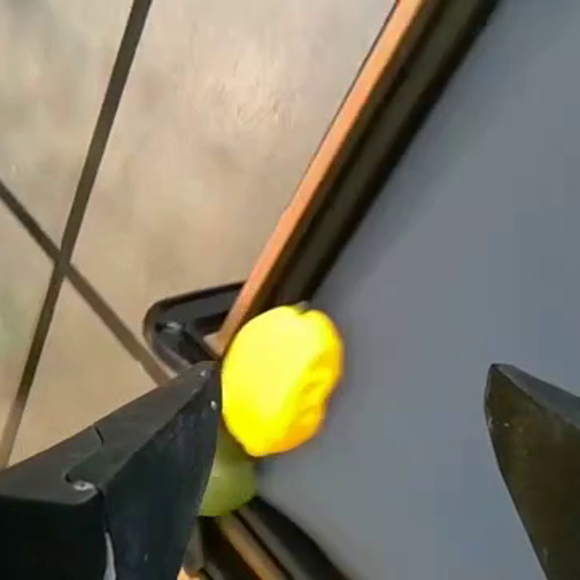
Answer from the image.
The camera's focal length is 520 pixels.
(1) whats the distance to the yellow lemon from the gripper fingers
Solution: 10.7 cm
